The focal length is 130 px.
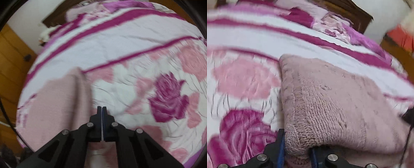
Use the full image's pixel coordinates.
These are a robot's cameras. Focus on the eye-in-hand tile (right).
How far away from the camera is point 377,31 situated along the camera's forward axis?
203.1 cm

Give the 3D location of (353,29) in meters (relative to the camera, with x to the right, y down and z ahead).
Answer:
(0.355, -0.454, 0.958)

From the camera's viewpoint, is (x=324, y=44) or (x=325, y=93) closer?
(x=325, y=93)

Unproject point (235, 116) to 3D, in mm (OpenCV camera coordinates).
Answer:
(-92, 39, 136)

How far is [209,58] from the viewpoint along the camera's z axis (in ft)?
0.648

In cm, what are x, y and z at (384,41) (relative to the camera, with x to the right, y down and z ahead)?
(139.6, -83.0, 204.5)

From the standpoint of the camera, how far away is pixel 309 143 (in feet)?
0.306

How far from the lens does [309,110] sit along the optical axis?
0.125 meters

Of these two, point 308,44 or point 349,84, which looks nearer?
point 349,84

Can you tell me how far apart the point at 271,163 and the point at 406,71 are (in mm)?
2097

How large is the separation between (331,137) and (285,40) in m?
0.375

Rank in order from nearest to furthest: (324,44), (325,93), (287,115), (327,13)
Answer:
(287,115) < (325,93) < (324,44) < (327,13)

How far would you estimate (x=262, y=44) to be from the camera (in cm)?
33.0

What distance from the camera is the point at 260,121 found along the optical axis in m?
0.148

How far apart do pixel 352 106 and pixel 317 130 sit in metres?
0.076

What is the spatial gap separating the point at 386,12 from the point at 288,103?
260.1 centimetres

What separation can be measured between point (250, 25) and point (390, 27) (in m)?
2.531

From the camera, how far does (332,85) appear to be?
0.626ft

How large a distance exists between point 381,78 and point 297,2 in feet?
4.942

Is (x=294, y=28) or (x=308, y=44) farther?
(x=294, y=28)

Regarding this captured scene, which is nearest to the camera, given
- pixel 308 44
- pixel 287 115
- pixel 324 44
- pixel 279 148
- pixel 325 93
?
pixel 279 148

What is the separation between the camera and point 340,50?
593 mm

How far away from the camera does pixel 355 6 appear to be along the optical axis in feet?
5.593
